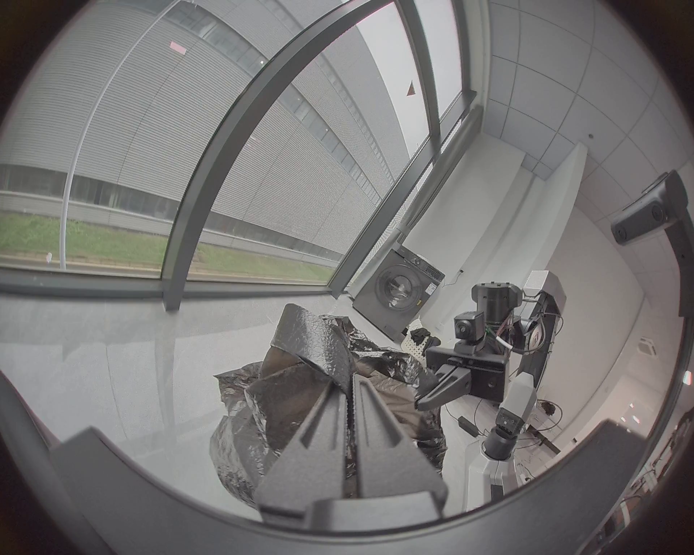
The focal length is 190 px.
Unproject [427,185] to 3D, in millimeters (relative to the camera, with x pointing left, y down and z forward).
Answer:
(-876, -1031, 1843)

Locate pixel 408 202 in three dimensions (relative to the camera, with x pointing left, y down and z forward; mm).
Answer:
(-665, -844, 1929)

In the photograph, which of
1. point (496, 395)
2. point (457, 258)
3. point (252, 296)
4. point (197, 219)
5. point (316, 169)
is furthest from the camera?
point (457, 258)

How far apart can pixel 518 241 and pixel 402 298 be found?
1728 millimetres

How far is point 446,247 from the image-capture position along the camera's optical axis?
6.624 ft

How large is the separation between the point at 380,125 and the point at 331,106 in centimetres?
48.1

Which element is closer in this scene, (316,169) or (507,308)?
(507,308)

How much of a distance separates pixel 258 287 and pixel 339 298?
1008mm

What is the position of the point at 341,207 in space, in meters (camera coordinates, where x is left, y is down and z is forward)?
(0.048, -0.545, 1.363)

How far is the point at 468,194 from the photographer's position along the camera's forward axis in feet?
6.22

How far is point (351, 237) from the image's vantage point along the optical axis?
177.7cm

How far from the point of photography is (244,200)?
767 millimetres

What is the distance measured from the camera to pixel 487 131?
1701mm

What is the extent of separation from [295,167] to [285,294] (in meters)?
0.87

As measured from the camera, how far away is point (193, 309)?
716 millimetres

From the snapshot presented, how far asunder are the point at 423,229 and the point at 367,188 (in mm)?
1001

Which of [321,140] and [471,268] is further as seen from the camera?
[471,268]

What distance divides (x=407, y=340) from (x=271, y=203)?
1.64 metres

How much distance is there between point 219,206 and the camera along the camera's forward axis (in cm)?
69.0

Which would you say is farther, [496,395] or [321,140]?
[321,140]

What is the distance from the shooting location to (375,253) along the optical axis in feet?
6.96

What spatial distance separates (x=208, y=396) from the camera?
46.6 centimetres

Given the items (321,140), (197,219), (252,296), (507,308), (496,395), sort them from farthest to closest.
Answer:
1. (252,296)
2. (321,140)
3. (197,219)
4. (507,308)
5. (496,395)
